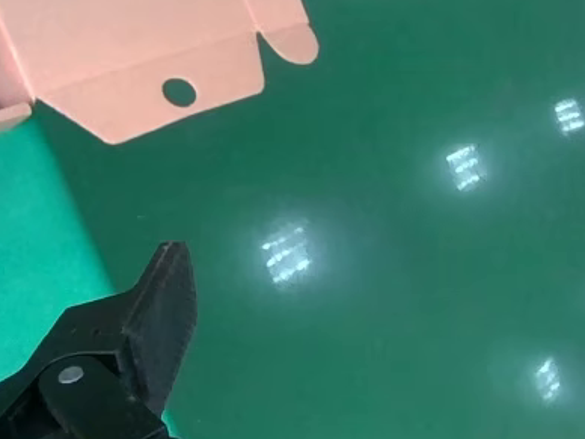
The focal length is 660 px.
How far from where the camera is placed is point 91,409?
3.80 inches

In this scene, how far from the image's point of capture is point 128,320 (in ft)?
0.390

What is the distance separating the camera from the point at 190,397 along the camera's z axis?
0.508m

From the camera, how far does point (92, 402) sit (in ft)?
0.321

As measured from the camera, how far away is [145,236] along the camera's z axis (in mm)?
504
